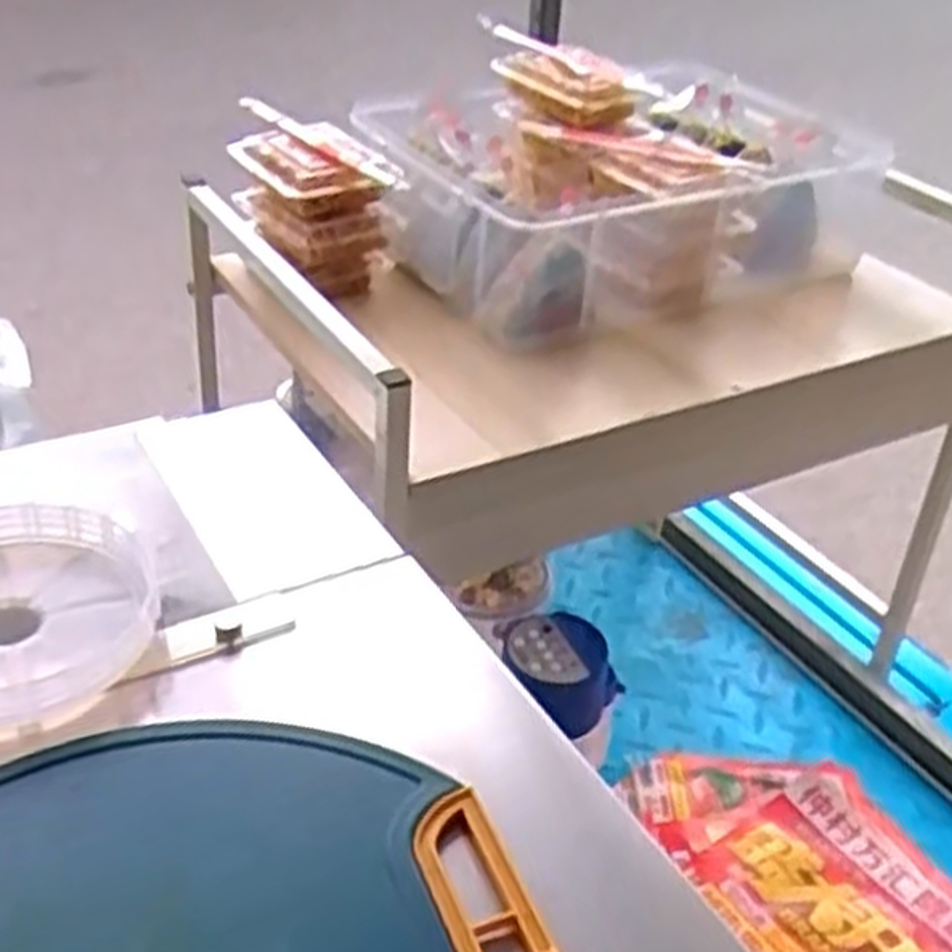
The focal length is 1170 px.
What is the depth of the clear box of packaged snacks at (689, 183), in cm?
92.5
